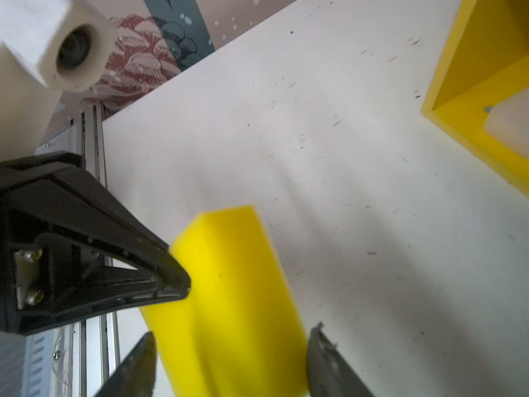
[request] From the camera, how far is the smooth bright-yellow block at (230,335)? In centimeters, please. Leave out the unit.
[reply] 9.4
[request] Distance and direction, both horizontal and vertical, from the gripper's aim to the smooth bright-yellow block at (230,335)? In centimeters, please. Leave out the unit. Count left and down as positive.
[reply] [+0.0, -0.3]
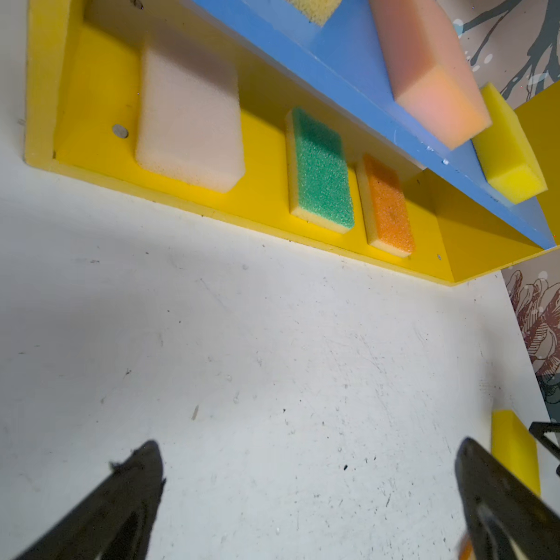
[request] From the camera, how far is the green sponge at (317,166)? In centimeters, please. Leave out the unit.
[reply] 31.5
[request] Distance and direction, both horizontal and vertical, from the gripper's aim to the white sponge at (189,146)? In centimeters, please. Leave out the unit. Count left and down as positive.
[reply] [+7.8, -6.3]
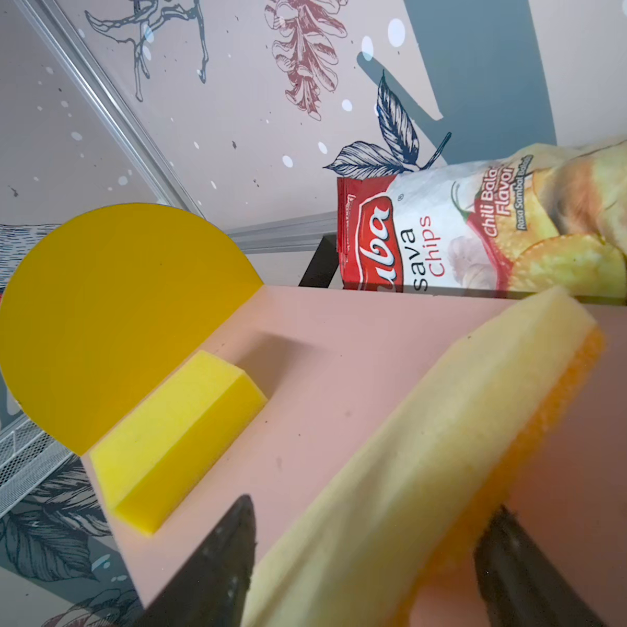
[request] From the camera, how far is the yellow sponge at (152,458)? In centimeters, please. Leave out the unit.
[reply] 18.1
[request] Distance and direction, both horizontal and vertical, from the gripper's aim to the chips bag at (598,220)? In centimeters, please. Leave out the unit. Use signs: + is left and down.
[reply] [-11.0, -4.8]
